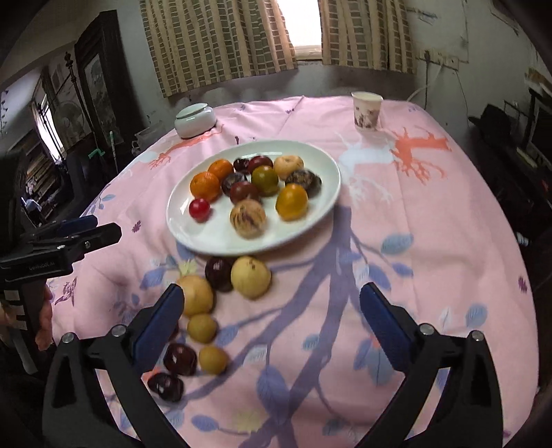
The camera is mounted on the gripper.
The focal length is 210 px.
| grip width for the pale yellow fruit near (250, 276) | 1.6 in |
| nearest pick (the oval white glazed plate, the large matte yellow fruit near (198, 293)) | The large matte yellow fruit |
